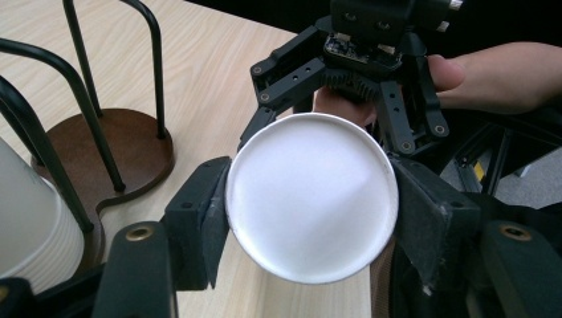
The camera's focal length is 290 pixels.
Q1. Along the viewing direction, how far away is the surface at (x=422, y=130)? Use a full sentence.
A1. Measured from the camera, the surface at (x=422, y=130) is 6.6 inches away.

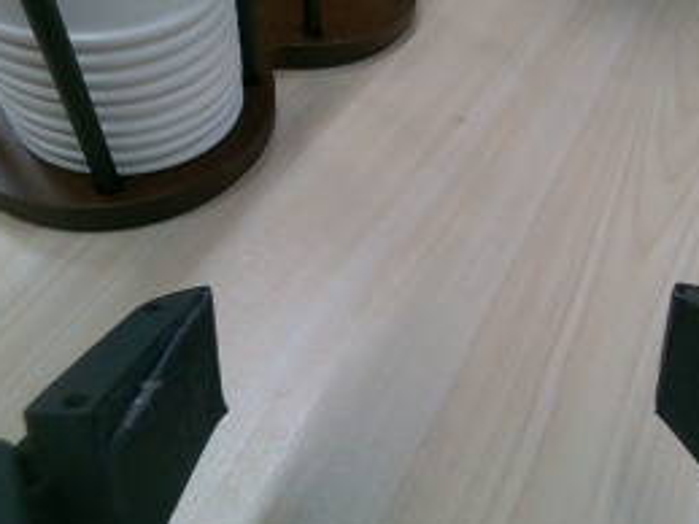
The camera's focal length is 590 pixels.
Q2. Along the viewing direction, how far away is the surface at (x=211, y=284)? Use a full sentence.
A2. Measured from the camera, the surface at (x=211, y=284) is 6.8 inches away.

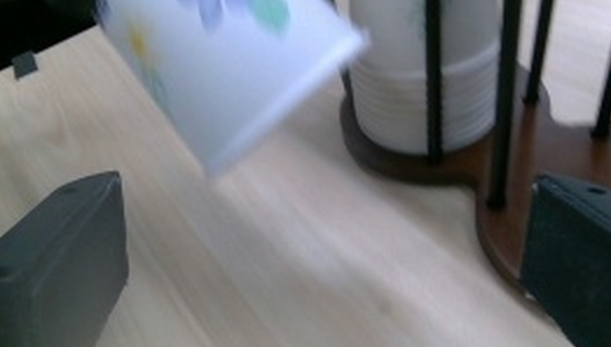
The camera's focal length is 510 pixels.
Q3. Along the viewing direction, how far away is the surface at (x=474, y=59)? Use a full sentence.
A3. Measured from the camera, the surface at (x=474, y=59) is 8.6 inches away.

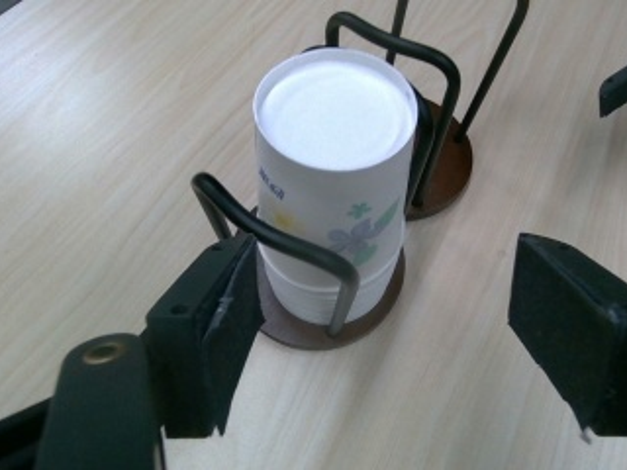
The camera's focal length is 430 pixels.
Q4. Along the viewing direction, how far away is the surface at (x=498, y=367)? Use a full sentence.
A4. Measured from the camera, the surface at (x=498, y=367) is 9.4 inches away.

